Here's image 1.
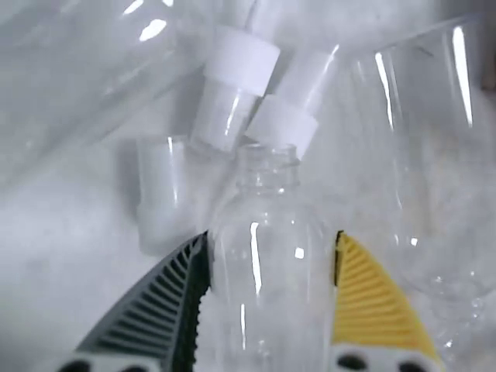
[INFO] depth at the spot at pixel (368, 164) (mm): 155
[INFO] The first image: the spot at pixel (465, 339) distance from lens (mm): 180
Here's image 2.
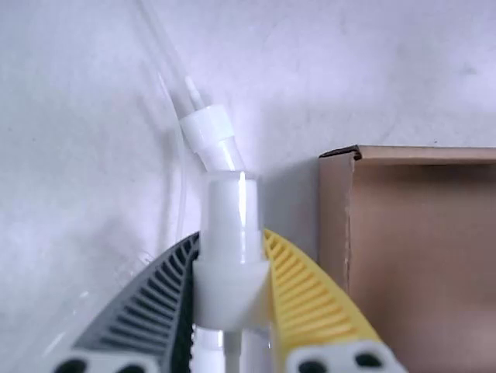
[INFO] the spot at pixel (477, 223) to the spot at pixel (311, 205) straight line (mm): 98
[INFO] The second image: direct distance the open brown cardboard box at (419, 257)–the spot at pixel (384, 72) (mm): 107
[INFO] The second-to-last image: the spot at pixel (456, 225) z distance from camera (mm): 167
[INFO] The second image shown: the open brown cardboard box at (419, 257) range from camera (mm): 199
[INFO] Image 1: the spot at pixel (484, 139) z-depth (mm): 161
